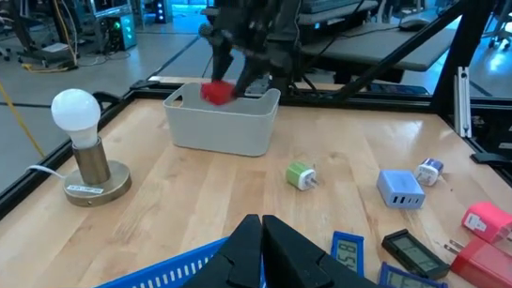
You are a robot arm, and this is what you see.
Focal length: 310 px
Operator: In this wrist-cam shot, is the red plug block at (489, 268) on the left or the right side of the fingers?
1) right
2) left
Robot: 1) right
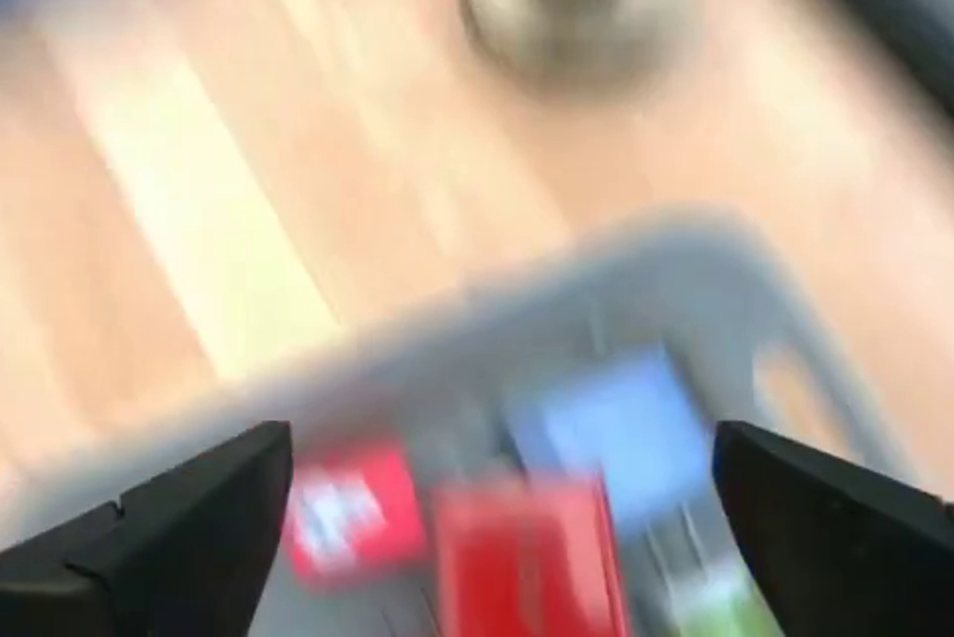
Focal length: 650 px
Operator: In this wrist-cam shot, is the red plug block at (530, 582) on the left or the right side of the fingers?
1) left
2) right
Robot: 2) right
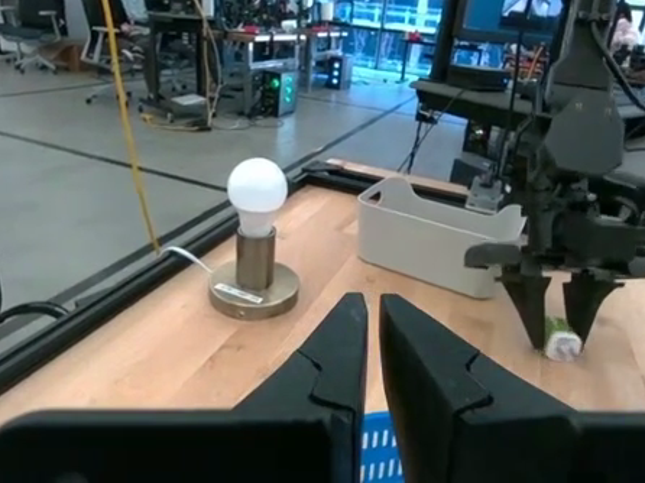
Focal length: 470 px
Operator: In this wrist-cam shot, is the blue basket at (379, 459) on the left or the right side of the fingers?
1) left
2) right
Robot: 2) right
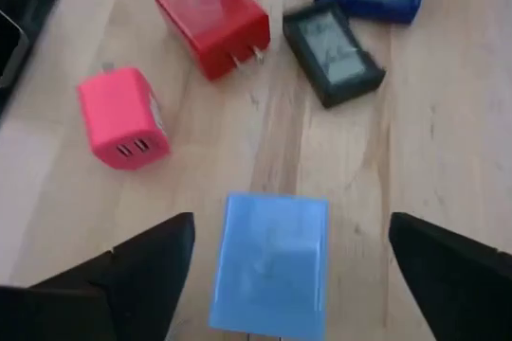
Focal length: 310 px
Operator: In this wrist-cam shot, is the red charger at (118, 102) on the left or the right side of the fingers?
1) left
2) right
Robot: 1) left
